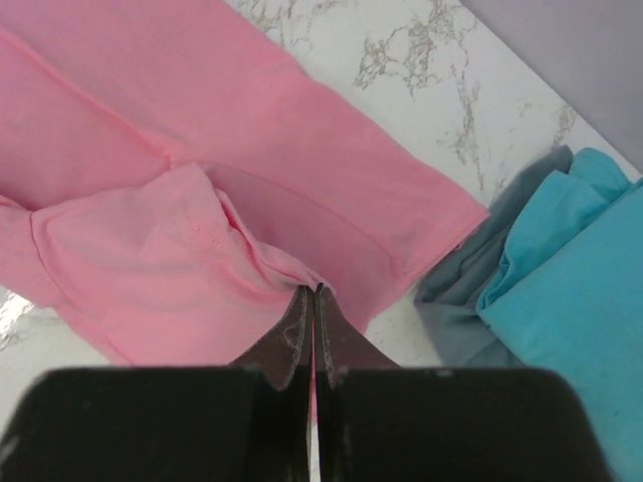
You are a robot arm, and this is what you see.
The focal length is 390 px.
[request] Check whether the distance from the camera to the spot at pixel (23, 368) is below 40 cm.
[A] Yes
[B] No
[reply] A
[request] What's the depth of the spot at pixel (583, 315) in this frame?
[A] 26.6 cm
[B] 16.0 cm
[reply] A
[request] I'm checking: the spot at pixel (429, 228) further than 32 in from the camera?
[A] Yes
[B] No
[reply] B
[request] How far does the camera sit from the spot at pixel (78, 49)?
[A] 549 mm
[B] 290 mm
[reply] B
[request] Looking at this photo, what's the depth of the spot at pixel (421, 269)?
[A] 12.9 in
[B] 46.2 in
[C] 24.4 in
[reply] A
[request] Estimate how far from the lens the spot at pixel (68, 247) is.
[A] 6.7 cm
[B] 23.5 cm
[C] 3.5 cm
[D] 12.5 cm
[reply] B
